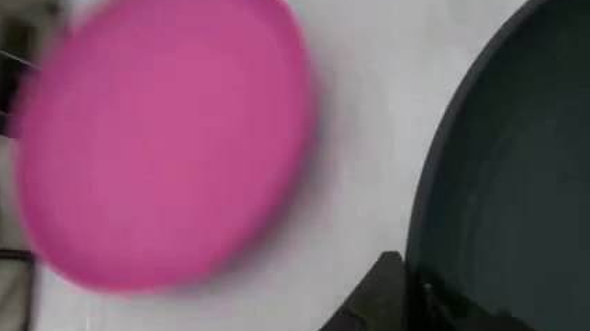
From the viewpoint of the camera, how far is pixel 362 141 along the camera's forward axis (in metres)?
0.241

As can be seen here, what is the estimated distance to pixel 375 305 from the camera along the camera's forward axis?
2.92 inches

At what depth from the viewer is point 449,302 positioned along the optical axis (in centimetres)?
7.3

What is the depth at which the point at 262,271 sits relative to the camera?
0.809 feet

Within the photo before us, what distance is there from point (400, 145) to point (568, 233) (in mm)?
116

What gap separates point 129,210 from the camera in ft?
0.965

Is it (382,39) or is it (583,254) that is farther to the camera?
(382,39)

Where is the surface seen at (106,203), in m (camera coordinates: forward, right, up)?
(0.302, -0.117, -0.024)

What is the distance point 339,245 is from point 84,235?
0.539 feet

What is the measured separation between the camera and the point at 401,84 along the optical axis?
239 mm

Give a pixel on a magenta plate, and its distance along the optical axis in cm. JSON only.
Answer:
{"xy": [167, 126], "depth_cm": 30.0}

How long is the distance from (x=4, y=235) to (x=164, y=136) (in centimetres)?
14.3

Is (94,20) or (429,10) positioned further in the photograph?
(94,20)

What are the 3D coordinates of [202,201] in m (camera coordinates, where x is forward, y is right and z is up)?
(0.271, -0.052, -0.021)

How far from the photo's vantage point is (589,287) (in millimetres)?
119

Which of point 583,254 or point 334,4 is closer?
point 583,254

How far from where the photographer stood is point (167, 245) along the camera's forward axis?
10.67 inches
